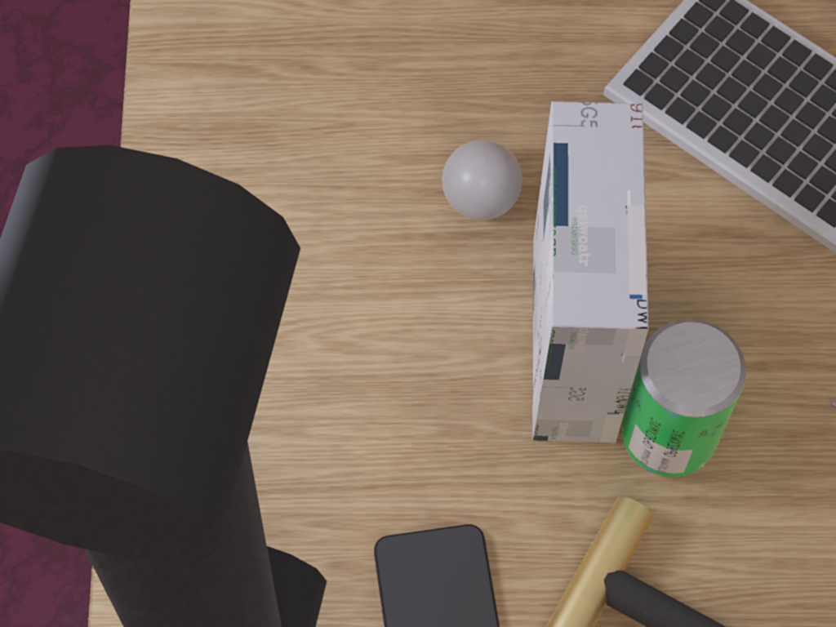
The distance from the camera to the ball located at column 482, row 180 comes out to 1.3 meters.
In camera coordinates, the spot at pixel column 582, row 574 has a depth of 1.2 meters.
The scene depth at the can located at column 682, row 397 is 1.1 meters.
